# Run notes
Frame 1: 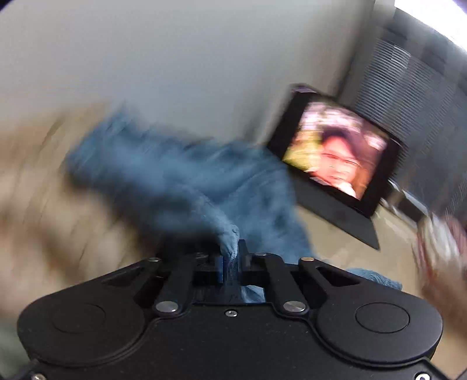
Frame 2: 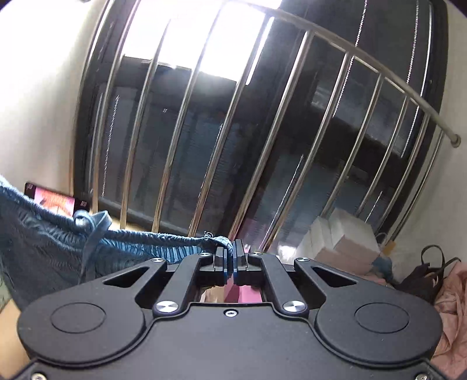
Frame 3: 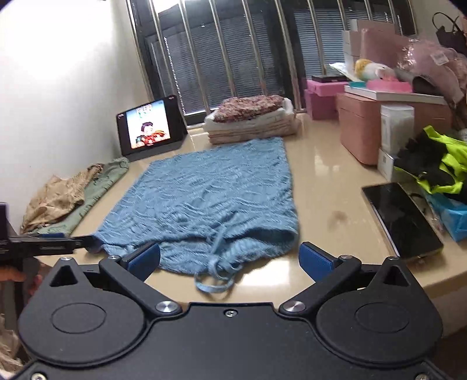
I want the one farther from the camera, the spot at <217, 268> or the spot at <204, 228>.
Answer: the spot at <204, 228>
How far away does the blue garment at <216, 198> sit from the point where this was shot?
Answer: ~38.1 centimeters
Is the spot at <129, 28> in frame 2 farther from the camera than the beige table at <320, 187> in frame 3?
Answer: yes
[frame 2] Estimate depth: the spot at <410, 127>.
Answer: ~56.5 centimeters
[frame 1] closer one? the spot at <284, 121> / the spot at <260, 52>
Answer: the spot at <260, 52>
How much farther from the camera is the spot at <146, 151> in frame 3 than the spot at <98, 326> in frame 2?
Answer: 75.9 centimeters
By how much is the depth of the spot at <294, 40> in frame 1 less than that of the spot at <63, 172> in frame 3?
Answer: 16.4 centimeters
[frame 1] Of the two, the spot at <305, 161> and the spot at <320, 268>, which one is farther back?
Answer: the spot at <305, 161>
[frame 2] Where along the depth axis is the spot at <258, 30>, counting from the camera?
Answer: ~48.7 centimeters
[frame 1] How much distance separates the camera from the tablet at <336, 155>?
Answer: ~41.6 centimeters
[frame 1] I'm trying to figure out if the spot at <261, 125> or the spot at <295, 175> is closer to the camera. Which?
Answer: the spot at <295, 175>
